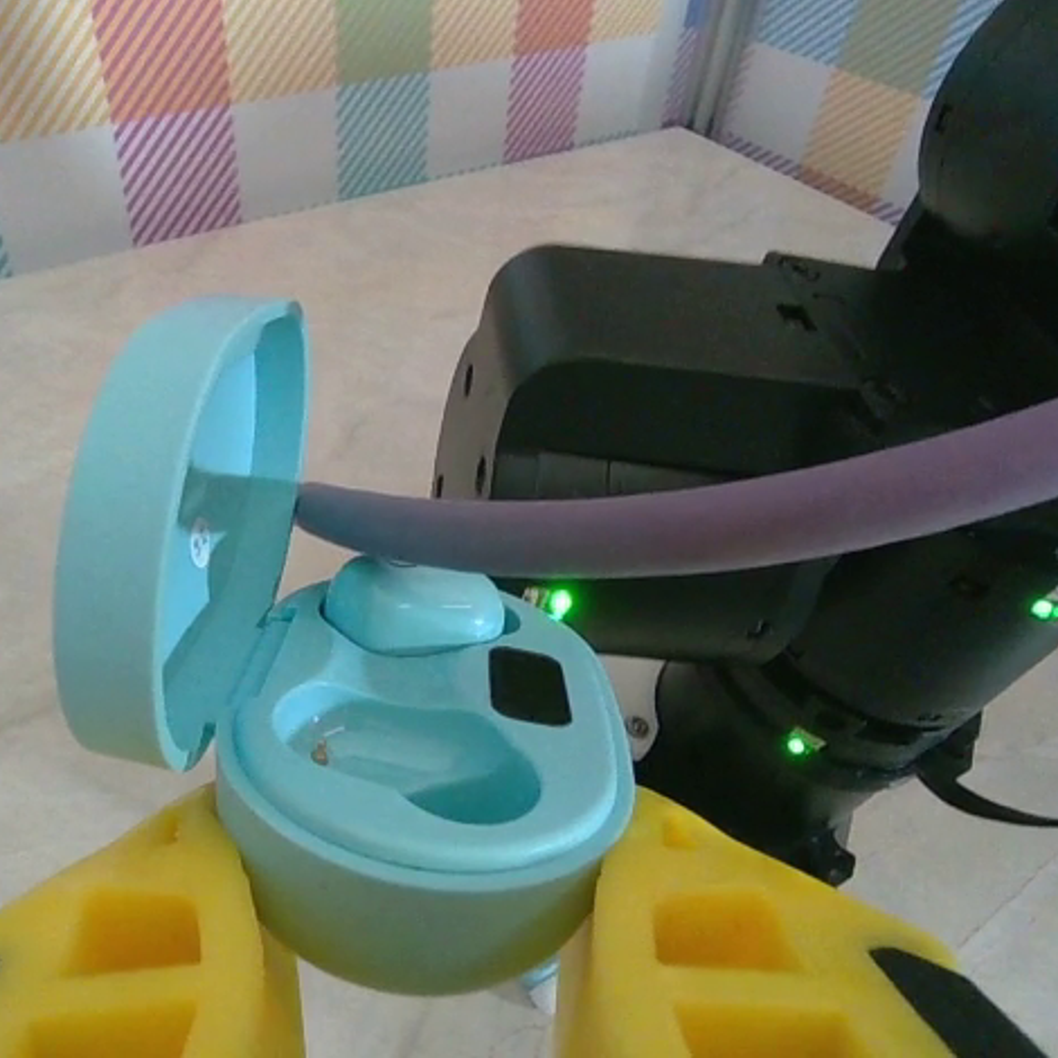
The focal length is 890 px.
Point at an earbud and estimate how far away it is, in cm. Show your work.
Position in the image: (397, 608)
Edge pixels: (327, 598), (503, 626)
Apparent size = √((503 − 327)² + (626 − 598)²) = 178 px
Physical size ≈ 2.1 cm
Depth = focal length × physical size / apparent size = 890 × 2.1 / 178 = 10.5 cm
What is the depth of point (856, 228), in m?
0.723
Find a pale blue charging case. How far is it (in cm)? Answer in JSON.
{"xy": [426, 786], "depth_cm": 8.6}
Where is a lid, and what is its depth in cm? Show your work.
Position in the image: (156, 680)
Edge pixels: (141, 760), (212, 300)
Apparent size = √((212 − 141)² + (760 − 300)²) = 465 px
Physical size ≈ 4.5 cm
Depth = focal length × physical size / apparent size = 890 × 4.5 / 465 = 8.6 cm
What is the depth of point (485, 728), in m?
0.089
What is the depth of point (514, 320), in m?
0.137
